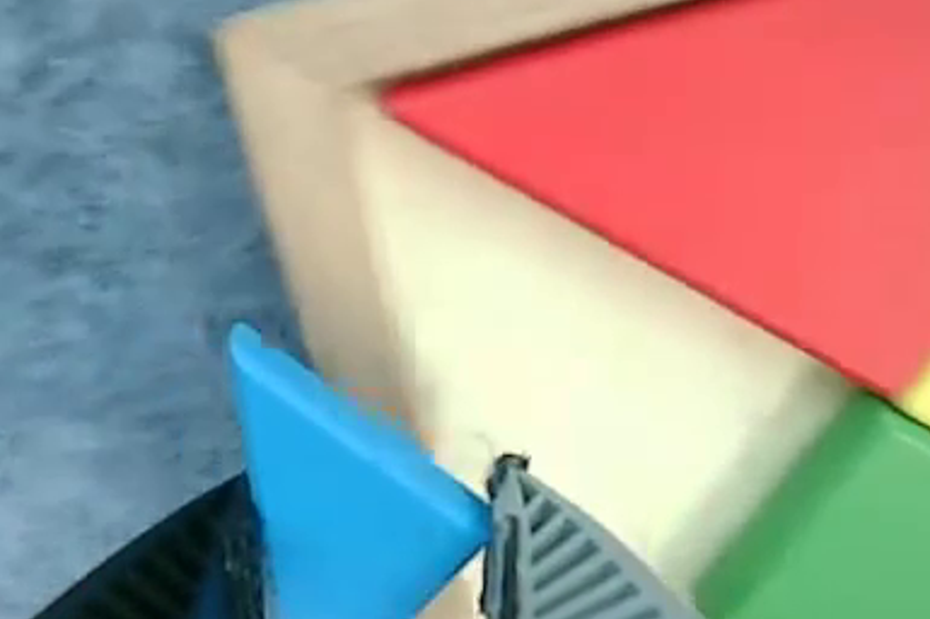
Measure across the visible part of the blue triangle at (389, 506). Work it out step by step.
Physical size ≈ 2.4 cm
Edge pixels: (264, 527), (471, 493)
Size in pixels = √((471 − 264)² + (527 − 493)²) = 210 px
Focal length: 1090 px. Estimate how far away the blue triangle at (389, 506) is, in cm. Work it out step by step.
Distance = focal length × physical size ÷ size in pixels = 1090 × 2.4 ÷ 210 = 12.5 cm
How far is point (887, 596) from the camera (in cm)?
13.4
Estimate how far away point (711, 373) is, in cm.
13.0
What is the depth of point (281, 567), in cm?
12.8
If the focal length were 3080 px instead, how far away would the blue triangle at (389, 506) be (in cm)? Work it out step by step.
Distance = focal length × physical size ÷ size in pixels = 3080 × 2.4 ÷ 210 = 35.2 cm
